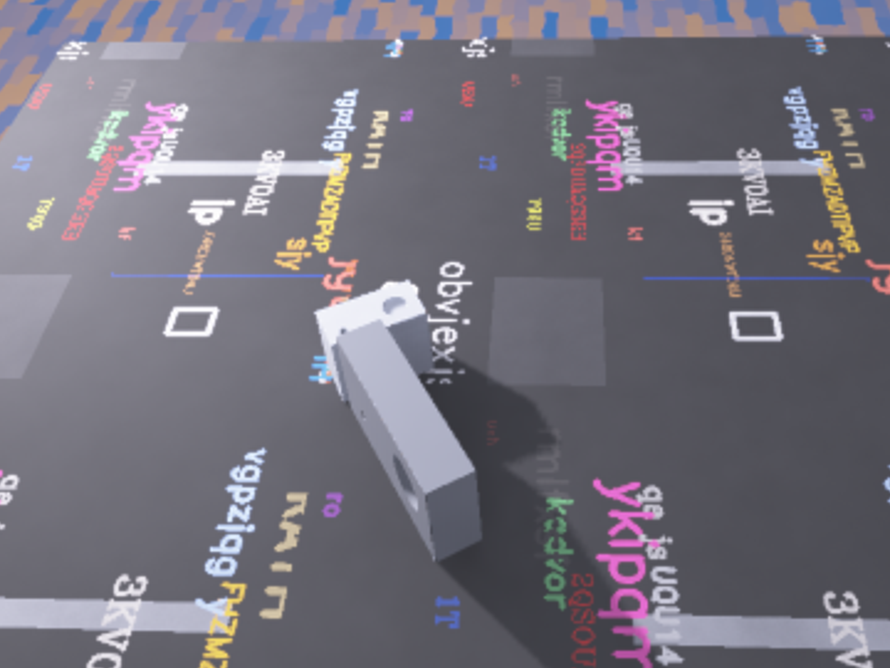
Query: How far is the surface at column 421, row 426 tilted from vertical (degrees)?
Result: 90 degrees.
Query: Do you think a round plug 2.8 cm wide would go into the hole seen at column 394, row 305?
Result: No.
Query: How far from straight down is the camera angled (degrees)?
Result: 43 degrees.
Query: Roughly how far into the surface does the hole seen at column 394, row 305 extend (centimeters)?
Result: 0.4 cm.
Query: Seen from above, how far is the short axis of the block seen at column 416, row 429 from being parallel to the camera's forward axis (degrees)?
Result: 64 degrees.
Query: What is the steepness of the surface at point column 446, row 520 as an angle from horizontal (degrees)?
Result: 90 degrees.
